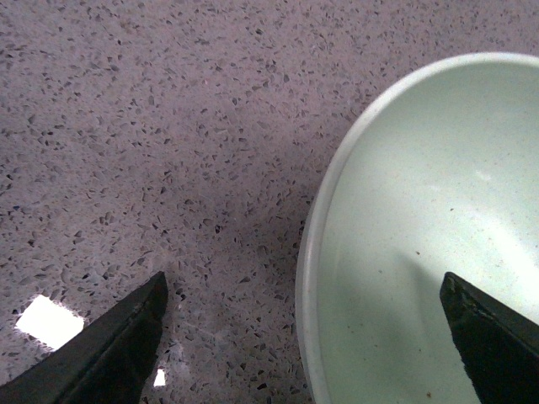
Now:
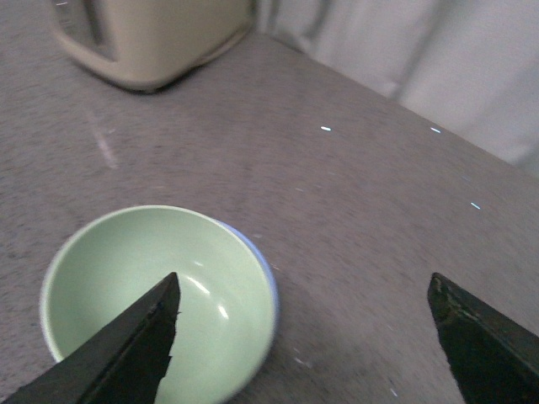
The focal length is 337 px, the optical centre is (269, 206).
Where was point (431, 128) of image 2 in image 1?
out of view
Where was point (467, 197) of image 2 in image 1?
out of view
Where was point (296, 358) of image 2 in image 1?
out of view
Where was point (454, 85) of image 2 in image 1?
out of view
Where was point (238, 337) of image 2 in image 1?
out of view
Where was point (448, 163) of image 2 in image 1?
out of view
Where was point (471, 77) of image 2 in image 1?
out of view
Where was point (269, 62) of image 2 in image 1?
out of view
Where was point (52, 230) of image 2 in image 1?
out of view
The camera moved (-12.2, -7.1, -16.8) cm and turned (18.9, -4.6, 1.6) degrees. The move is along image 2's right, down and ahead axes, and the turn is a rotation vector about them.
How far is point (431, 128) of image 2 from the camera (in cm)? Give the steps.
Match in image 1: out of view, so can't triangulate
Estimated depth ≈ 46.7 cm
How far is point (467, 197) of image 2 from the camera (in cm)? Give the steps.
Match in image 1: out of view, so can't triangulate
Estimated depth ≈ 39.6 cm
